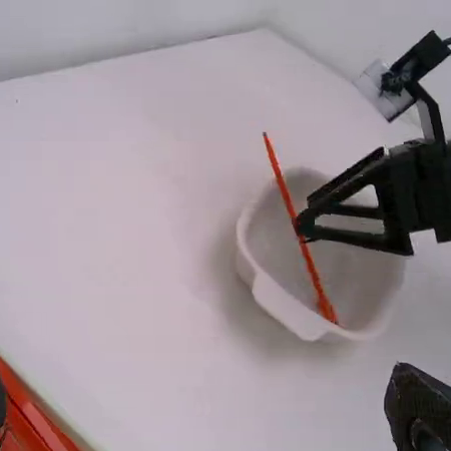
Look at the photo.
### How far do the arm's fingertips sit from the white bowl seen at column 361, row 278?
33cm

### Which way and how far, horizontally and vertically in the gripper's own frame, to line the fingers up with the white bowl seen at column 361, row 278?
right by 16cm, down by 13cm

